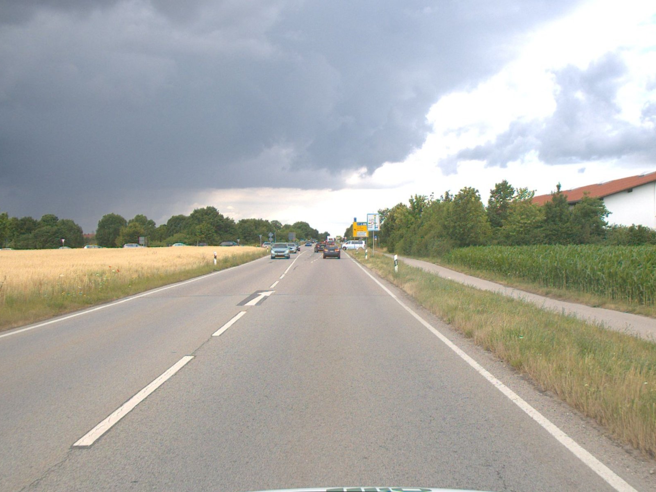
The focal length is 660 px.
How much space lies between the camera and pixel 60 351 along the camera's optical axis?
384 inches

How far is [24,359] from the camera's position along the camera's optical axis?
913 centimetres

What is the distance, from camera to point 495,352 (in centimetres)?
924

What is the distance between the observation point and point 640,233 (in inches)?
2461

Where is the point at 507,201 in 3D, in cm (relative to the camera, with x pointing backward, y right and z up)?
(-6827, 1862, 435)

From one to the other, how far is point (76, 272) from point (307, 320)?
11.4 meters

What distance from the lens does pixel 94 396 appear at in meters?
6.87

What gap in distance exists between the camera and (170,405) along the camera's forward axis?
20.7 feet

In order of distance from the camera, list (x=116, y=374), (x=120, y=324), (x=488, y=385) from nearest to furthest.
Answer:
(x=488, y=385) → (x=116, y=374) → (x=120, y=324)

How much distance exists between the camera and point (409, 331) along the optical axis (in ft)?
38.4

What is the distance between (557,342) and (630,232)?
196ft

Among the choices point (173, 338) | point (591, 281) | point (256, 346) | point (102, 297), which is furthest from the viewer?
point (591, 281)

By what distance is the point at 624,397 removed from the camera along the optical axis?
5753 millimetres

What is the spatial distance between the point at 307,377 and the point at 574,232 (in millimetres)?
58676

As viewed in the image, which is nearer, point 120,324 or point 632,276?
point 120,324

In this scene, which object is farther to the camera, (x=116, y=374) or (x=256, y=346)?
(x=256, y=346)

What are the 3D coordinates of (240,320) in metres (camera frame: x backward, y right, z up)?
(-13.21, -1.73, -1.42)

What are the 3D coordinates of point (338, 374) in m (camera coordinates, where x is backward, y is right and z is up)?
(-7.89, 0.12, -1.46)

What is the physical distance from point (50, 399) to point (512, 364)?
536cm

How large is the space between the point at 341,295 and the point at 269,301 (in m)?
2.91

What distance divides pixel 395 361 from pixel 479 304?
21.8 feet

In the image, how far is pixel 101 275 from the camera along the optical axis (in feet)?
75.4

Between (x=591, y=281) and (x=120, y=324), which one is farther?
(x=591, y=281)
